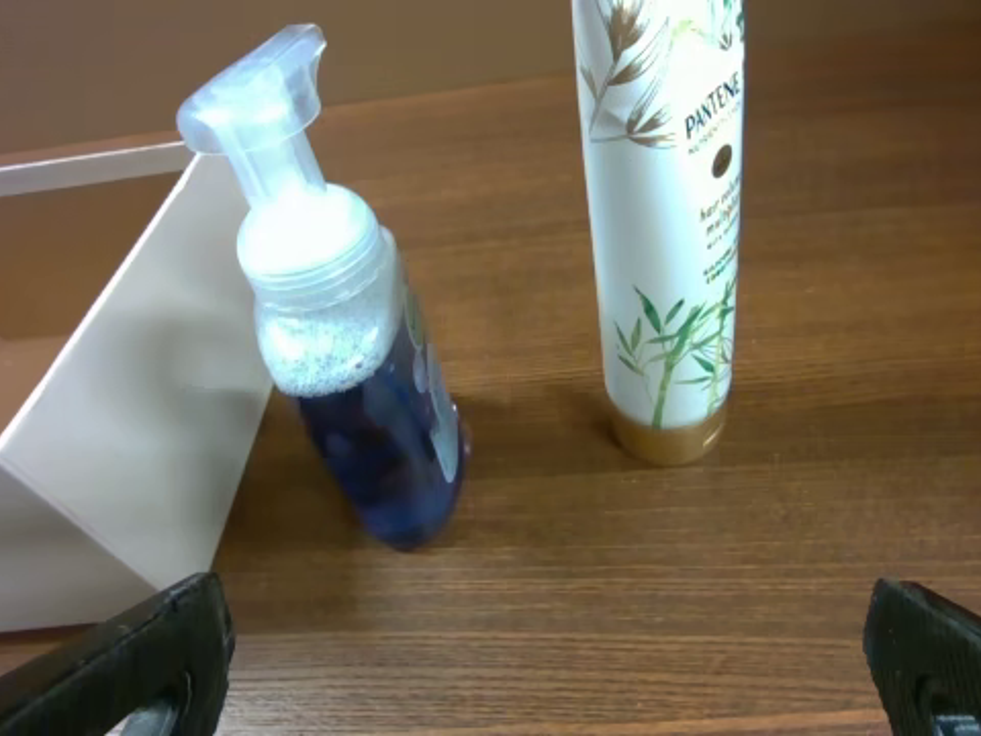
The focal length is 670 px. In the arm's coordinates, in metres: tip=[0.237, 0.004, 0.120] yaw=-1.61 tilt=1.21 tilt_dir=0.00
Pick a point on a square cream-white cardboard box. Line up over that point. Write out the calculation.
Square cream-white cardboard box: at (74, 518)
Going straight down, the gripper lands: below the picture
Offset right in the picture ≈ -0.159 m
Offset up in the picture ≈ 0.066 m
Picture right, in the arm's axes = (cos(yaw), sin(yaw)) = (cos(-1.61), sin(-1.61)) = (-0.039, -0.999)
Picture up, in the arm's axes = (-sin(yaw), cos(yaw)) = (0.999, -0.039)
Move = offset right · picture right + offset up · picture up = -0.159 · (-0.039, -0.999) + 0.066 · (0.999, -0.039) = (0.072, 0.156) m
New position = tip + move = (0.237, 0.004) + (0.072, 0.156) = (0.309, 0.160) m
Length of the move = √(0.072² + 0.156²) = 0.172 m
Already lined up (within 0.02 m)? 0.172 ≥ 0.02, so no
